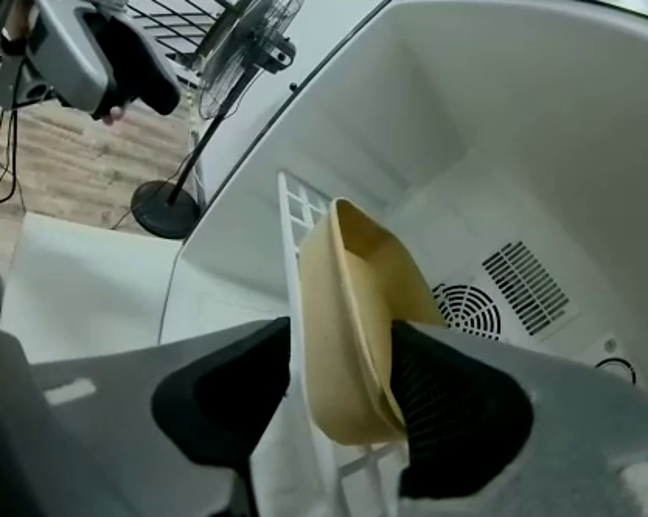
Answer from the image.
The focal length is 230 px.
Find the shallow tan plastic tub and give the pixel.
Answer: (x=353, y=323)
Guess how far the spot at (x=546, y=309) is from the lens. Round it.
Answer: 6 inches.
